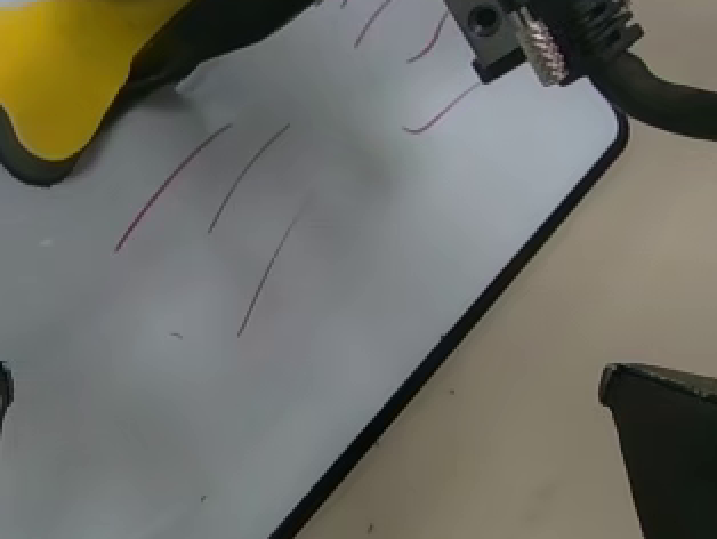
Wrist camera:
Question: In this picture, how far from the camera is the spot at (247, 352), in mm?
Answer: 233 mm

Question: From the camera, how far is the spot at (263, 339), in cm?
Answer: 23.7 cm

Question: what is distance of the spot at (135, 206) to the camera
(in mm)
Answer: 221 mm

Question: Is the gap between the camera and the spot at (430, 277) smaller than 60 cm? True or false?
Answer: true

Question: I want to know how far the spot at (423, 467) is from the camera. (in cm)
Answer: 25.2 cm

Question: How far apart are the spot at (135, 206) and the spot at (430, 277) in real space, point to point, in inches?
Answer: 3.8 in

